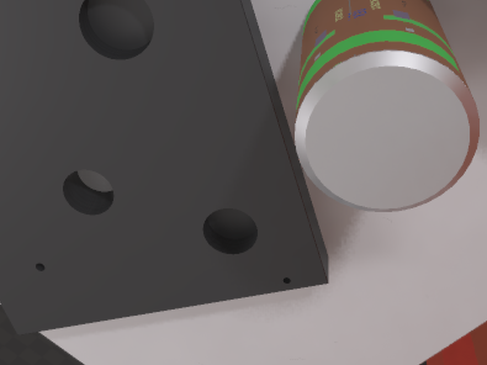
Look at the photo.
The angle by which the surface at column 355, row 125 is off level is 0°.
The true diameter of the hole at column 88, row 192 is 3 centimeters.
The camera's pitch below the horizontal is 60°.
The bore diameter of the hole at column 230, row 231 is 3 centimeters.
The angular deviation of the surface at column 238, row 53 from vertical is 90°.
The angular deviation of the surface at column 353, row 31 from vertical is 0°.
